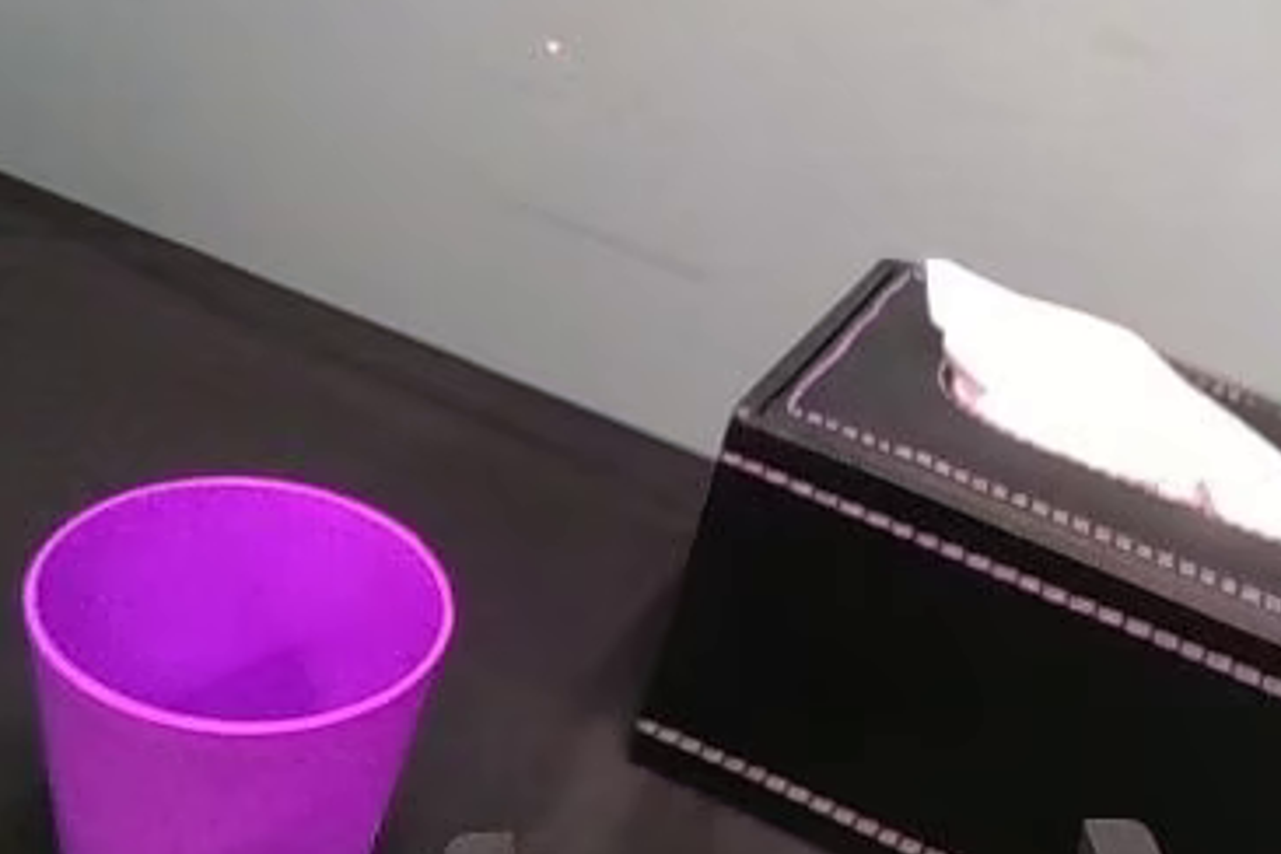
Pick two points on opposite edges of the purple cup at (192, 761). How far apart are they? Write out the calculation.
Real span ≈ 5.5 cm
Edges: (49, 782), (410, 730)
Apparent span = sqrt((410 - 49)^2 + (782 - 730)^2) = 365 px
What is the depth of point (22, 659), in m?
0.302
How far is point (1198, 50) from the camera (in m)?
0.593
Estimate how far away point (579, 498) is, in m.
0.414
